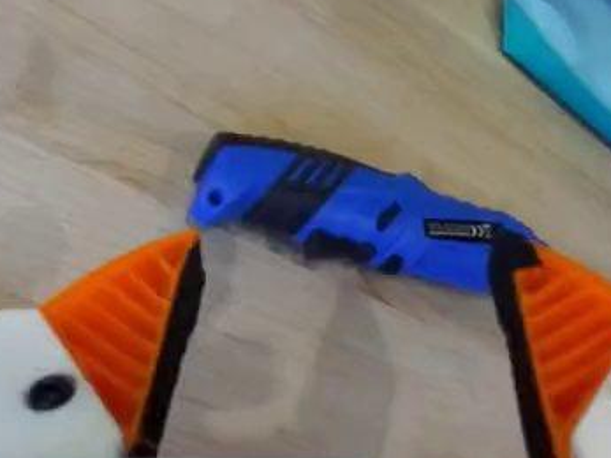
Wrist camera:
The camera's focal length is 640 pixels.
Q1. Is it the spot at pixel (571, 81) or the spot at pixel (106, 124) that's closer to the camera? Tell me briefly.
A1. Should be the spot at pixel (106, 124).

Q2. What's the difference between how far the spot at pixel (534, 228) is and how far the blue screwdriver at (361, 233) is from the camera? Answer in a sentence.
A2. The spot at pixel (534, 228) is farther by 10.4 centimetres.

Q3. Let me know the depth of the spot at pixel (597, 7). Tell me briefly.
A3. About 38.3 centimetres from the camera.

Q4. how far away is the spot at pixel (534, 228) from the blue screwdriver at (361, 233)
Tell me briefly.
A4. 15.8 centimetres

